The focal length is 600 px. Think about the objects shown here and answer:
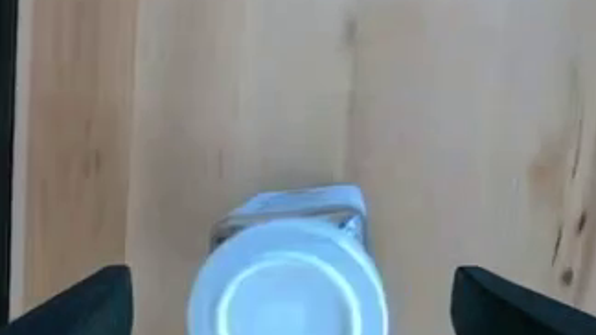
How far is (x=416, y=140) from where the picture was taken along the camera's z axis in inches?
9.16

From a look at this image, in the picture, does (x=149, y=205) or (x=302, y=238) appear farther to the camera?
(x=149, y=205)

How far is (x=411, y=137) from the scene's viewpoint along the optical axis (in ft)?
0.764

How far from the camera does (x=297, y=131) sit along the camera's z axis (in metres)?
0.236

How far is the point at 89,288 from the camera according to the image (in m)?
0.091

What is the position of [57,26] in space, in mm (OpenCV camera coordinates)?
(-100, -58, 240)

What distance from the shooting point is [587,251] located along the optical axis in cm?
23.1

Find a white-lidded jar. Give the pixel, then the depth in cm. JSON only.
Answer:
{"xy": [287, 324], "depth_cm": 12.8}

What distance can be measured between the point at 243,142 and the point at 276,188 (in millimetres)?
23

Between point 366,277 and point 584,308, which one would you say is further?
point 584,308

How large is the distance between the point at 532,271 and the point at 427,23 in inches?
3.99

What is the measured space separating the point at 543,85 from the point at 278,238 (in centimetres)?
14.4

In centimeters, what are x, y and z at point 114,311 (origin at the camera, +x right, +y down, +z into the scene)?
(-2.9, 2.3, 9.1)

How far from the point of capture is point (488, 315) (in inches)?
3.74

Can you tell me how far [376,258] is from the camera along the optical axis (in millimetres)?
237

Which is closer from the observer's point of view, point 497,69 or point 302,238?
point 302,238

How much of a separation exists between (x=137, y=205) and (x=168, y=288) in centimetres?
3.7

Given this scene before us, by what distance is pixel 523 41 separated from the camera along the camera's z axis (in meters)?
0.228
